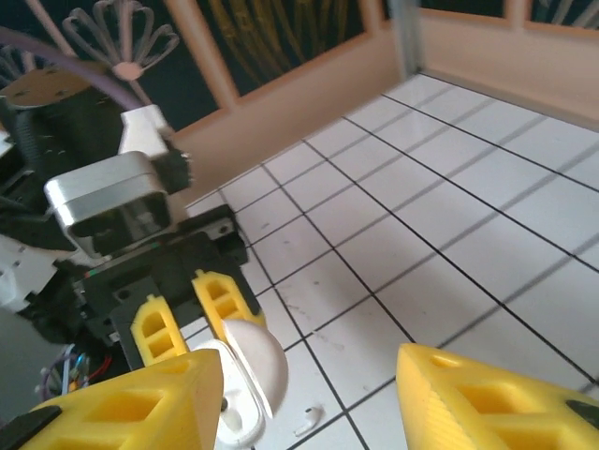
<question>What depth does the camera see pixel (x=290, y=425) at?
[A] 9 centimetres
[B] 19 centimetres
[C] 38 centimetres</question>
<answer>C</answer>
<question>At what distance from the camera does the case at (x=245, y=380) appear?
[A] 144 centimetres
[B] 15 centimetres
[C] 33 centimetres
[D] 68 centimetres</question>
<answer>B</answer>
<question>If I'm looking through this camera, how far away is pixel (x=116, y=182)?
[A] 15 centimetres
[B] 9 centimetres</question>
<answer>A</answer>
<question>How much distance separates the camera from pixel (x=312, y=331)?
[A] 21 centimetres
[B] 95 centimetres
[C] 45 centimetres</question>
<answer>C</answer>
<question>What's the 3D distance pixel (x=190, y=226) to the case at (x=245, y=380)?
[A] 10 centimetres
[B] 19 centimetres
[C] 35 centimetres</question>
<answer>A</answer>
